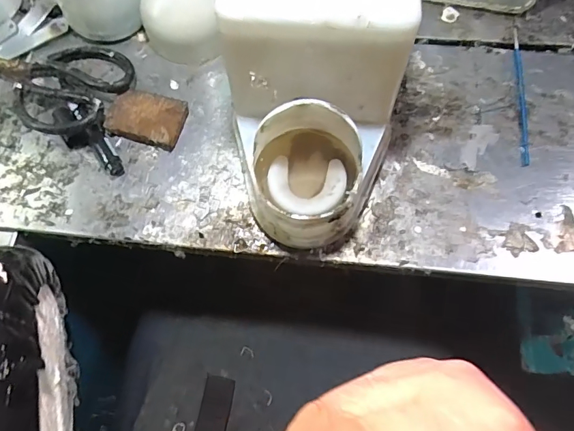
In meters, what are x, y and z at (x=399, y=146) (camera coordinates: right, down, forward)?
(0.106, -0.065, 0.411)

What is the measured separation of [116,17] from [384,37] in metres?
0.29

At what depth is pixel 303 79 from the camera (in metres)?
0.32

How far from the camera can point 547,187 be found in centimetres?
39.4

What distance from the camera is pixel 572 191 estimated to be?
39.3 centimetres

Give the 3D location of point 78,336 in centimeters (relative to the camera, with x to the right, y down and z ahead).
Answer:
(-28.3, 16.4, 59.1)

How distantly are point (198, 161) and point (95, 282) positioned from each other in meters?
0.31

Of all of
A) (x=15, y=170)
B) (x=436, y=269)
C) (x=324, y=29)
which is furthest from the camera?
(x=15, y=170)

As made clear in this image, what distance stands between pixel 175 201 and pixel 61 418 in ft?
0.80

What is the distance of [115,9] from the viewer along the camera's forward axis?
16.54 inches

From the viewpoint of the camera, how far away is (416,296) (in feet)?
2.19

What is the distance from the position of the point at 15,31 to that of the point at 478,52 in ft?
1.60

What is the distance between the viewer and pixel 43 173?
40.9 centimetres

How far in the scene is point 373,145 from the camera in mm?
356

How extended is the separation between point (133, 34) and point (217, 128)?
0.474 ft

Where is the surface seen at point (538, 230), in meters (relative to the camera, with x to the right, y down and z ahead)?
(0.220, 0.013, 0.381)

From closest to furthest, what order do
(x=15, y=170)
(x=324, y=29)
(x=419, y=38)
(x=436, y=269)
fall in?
(x=324, y=29) → (x=436, y=269) → (x=15, y=170) → (x=419, y=38)

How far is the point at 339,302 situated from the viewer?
28.51 inches

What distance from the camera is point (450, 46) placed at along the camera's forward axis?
1.491 feet

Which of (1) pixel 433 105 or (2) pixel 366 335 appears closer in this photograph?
(1) pixel 433 105

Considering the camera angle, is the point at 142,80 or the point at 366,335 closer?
the point at 142,80

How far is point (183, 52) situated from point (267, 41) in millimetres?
177

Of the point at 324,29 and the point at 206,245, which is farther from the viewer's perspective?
the point at 206,245
